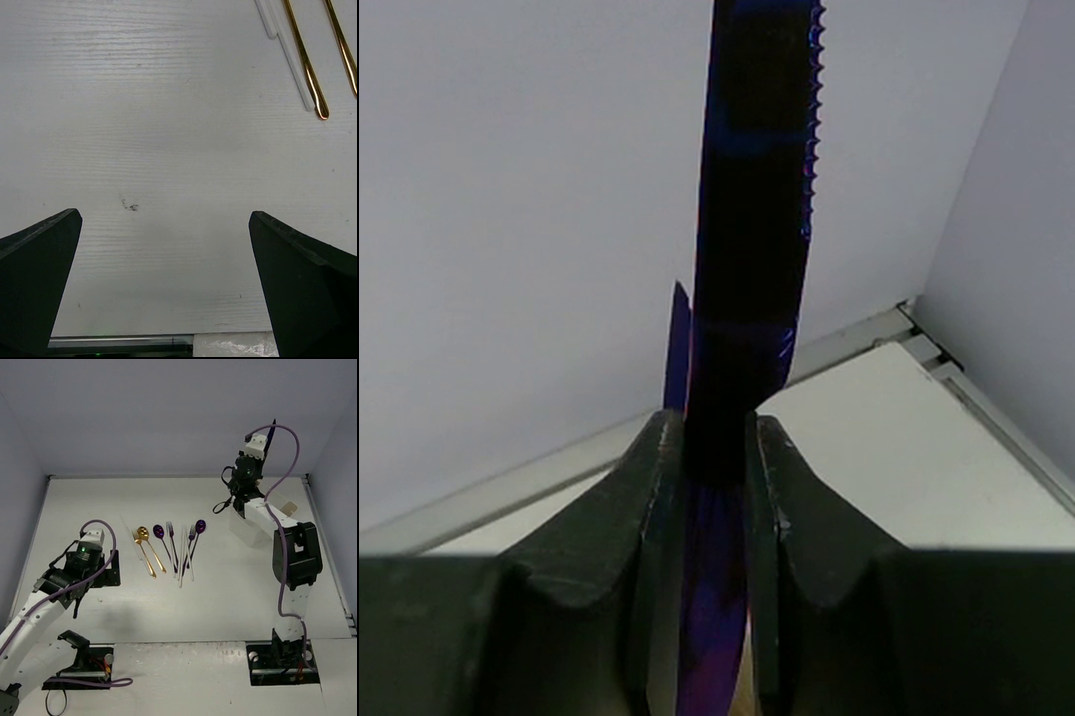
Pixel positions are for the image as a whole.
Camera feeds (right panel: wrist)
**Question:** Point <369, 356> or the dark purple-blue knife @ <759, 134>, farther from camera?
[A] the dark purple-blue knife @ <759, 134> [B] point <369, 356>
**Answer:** B

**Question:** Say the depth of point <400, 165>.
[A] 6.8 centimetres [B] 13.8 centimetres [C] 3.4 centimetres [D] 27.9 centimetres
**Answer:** D

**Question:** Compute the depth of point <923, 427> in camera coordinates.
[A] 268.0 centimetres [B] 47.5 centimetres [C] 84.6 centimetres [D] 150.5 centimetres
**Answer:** B

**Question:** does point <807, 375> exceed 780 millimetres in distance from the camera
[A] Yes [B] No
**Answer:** B

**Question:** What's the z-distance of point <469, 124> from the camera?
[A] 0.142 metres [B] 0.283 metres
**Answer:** B

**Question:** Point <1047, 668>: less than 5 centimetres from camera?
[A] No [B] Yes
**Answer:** B

